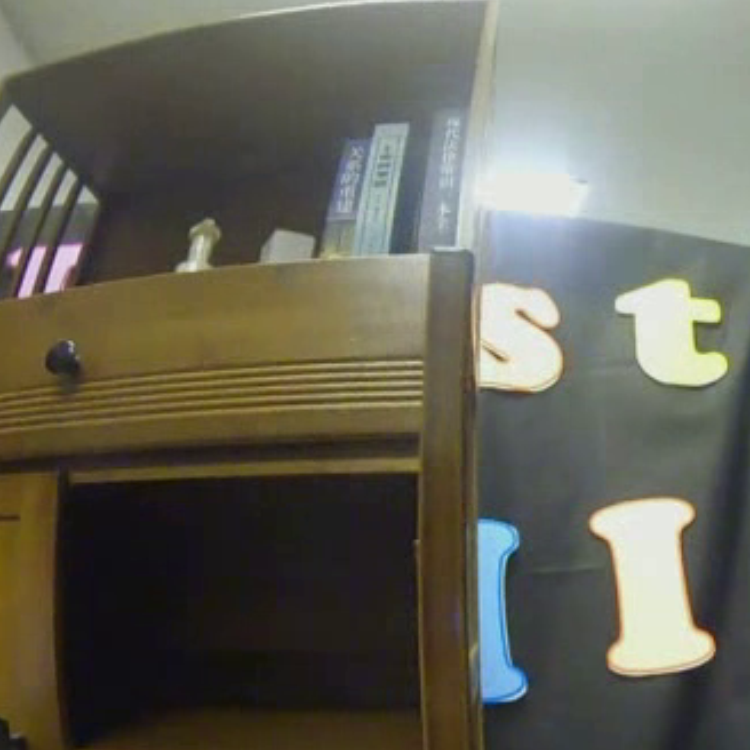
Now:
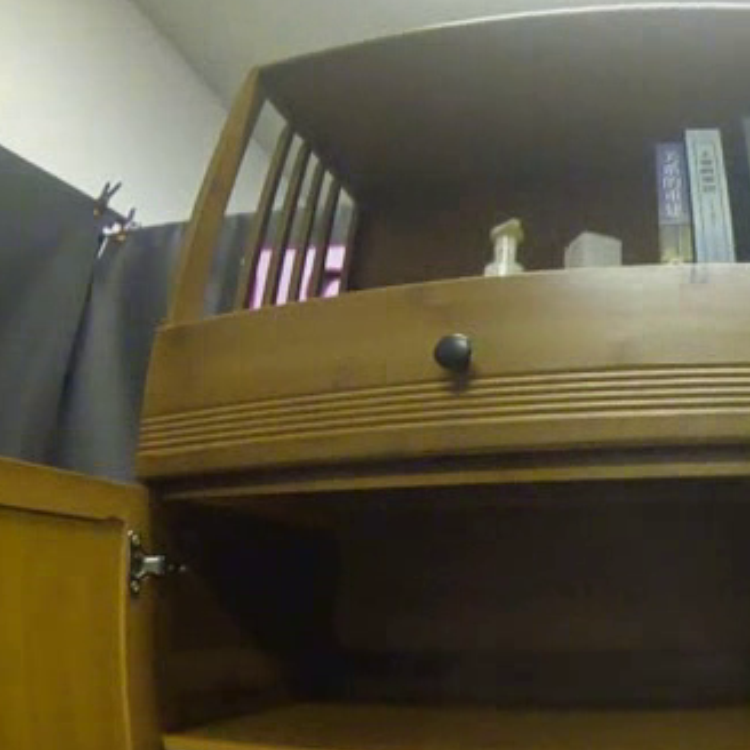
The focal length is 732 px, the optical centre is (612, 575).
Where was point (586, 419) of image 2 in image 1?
[166, 419]
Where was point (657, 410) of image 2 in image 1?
[229, 408]
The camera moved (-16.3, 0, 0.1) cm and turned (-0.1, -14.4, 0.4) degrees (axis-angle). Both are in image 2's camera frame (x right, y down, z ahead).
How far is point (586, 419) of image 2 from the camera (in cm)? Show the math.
In image 1: (166, 419)
Lens distortion: too large to triangulate
Estimated depth: about 45.9 cm
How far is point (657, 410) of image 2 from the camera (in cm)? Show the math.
In image 1: (229, 408)
Lens distortion: too large to triangulate
Estimated depth: about 45.8 cm
